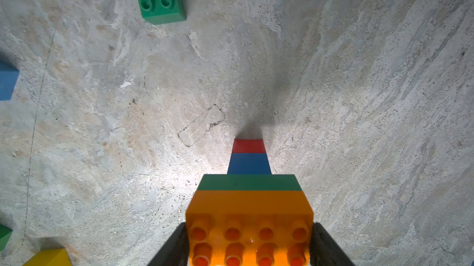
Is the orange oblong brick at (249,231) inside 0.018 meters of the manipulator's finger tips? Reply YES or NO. YES
